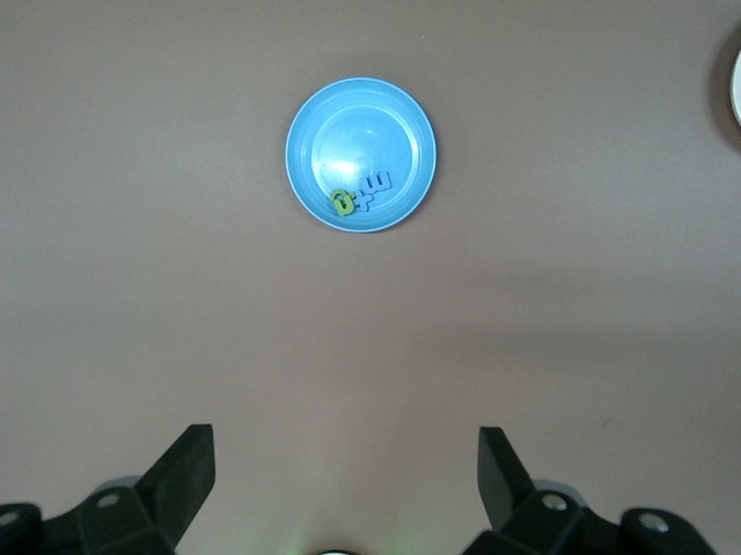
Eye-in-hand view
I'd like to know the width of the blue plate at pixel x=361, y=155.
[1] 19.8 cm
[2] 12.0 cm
[1] 19.8 cm
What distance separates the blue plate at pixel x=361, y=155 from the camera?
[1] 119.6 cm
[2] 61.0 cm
[2] 61.0 cm
